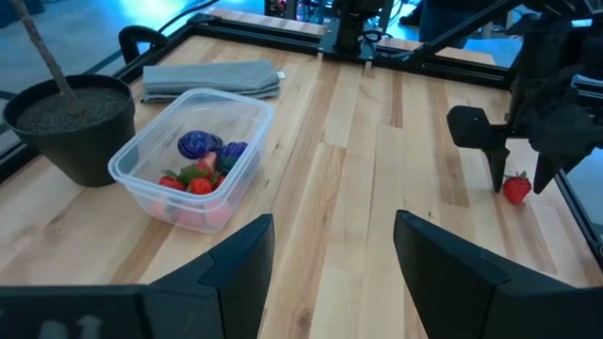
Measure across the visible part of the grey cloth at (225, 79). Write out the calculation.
Real size ≈ 23.0 cm
Edge pixels: (144, 82), (279, 78)
Apparent size = √((279 − 144)² + (82 − 78)²) = 135 px
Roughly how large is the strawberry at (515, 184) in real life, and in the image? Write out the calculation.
Real size ≈ 3.4 cm
Edge pixels: (513, 176), (521, 200)
Apparent size = √((521 − 513)² + (200 − 176)²) = 25 px
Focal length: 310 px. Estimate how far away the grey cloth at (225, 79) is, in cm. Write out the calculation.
Depth = focal length × real size / apparent size = 310 × 23.0 / 135 = 52.8 cm
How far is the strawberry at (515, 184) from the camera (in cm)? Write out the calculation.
Depth = focal length × real size / apparent size = 310 × 3.4 / 25 = 42.2 cm
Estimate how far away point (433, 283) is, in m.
0.078
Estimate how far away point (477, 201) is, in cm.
41.6
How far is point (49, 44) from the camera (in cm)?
243.3
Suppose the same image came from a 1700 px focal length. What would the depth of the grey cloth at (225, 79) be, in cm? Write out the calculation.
Depth = focal length × real size / apparent size = 1700 × 23.0 / 135 = 289.6 cm
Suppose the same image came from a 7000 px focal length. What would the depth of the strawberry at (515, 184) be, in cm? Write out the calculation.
Depth = focal length × real size / apparent size = 7000 × 3.4 / 25 = 952.0 cm
